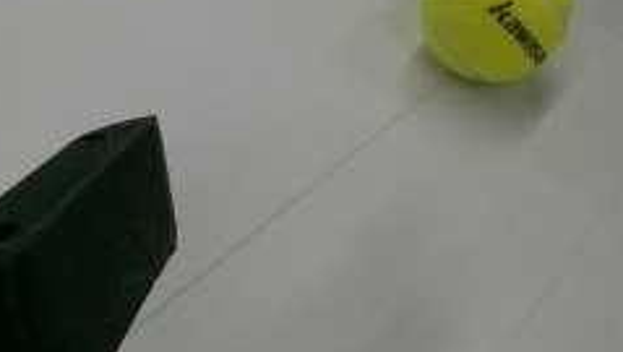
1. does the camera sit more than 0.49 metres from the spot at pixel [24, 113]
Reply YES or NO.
NO.
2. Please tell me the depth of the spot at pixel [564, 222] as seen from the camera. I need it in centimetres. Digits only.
21.0
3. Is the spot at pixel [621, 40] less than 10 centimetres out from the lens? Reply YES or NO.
NO.
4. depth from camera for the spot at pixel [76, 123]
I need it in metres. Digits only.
0.232
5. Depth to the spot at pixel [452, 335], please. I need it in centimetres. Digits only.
18.0
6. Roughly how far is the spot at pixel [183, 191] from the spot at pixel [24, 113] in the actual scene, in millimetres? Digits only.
74
